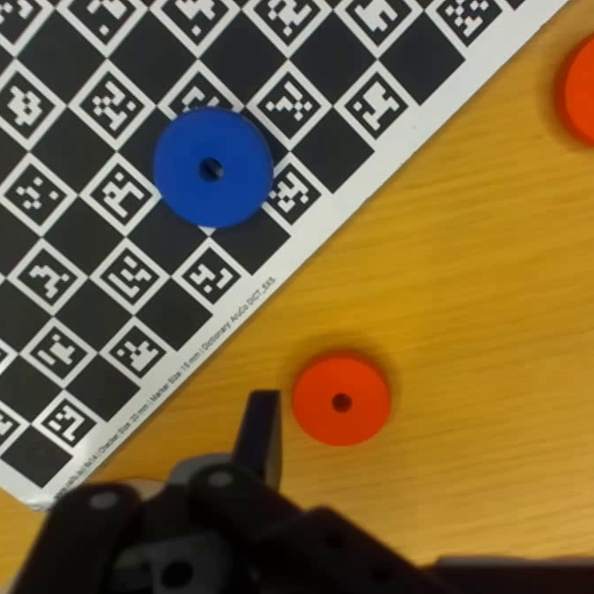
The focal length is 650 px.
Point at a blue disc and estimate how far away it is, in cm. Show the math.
Pixel: (212, 149)
Opposite edges: (212, 108), (212, 226)
Span in pixels = 226 - 108 = 118 px
Physical span ≈ 3.7 cm
Distance = focal length * physical span / span in pixels = 650 * 3.7 / 118 = 20.4 cm
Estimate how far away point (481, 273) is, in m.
0.236
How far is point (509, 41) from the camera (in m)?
0.207
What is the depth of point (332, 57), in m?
0.206
